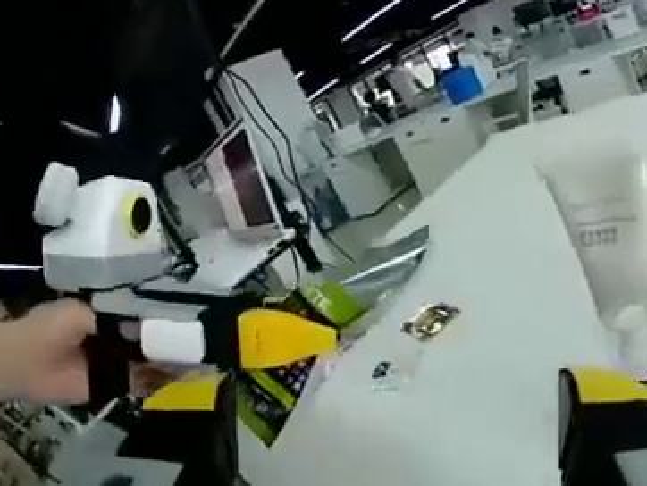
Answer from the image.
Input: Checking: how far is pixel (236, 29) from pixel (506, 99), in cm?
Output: 302.1 centimeters
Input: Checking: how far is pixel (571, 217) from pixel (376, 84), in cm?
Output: 534.7 centimeters
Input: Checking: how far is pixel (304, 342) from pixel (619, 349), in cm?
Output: 15.9 centimeters
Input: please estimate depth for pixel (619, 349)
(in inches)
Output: 5.5 inches
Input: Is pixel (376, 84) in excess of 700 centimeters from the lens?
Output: no
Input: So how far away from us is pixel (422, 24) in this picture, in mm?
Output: 4895 millimeters
